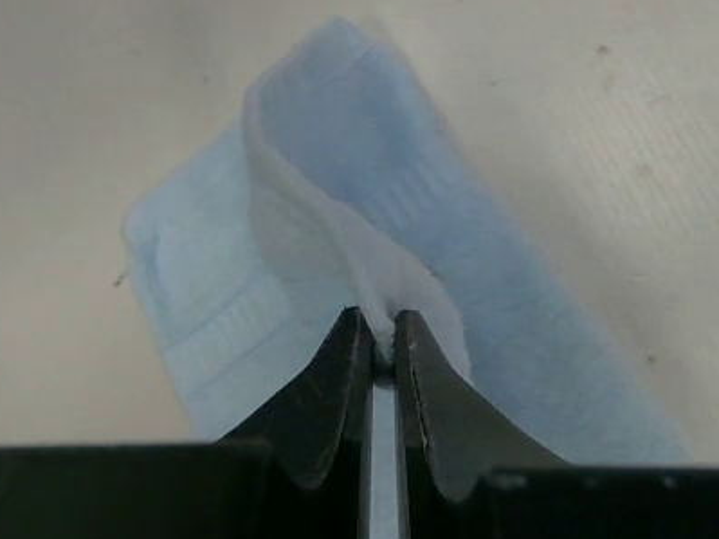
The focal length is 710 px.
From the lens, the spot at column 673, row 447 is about 0.203 metres away.
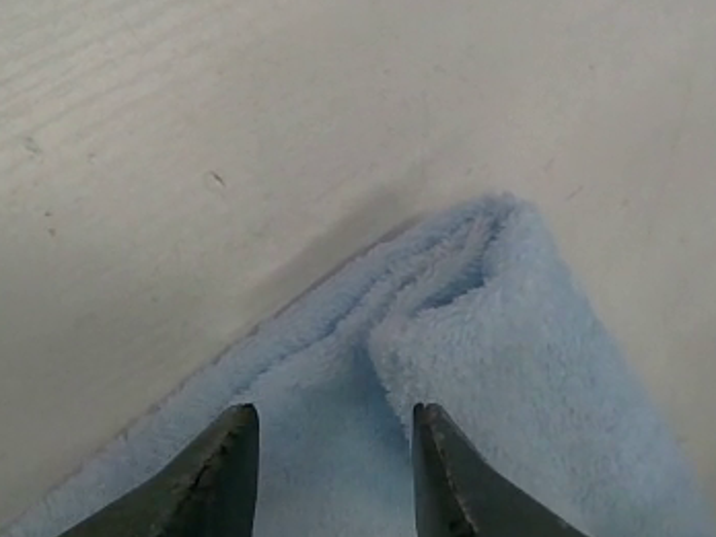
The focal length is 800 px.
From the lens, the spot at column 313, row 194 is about 0.204 metres away.
